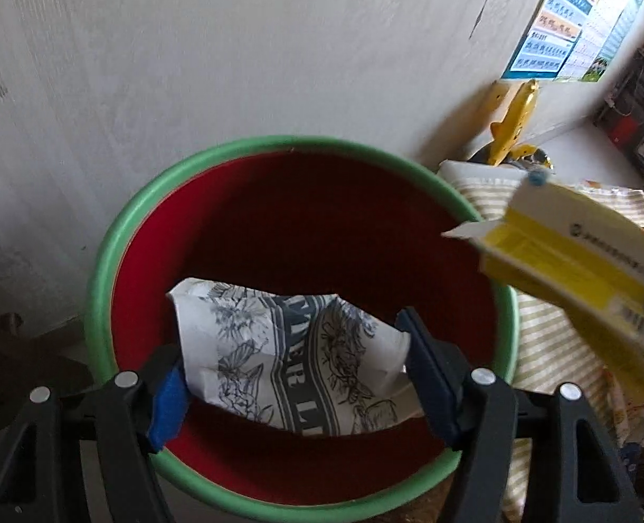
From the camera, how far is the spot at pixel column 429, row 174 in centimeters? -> That's 21.2cm.
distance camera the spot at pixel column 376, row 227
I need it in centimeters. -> That's 26.3cm.
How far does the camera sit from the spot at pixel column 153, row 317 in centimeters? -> The depth is 19.8cm.
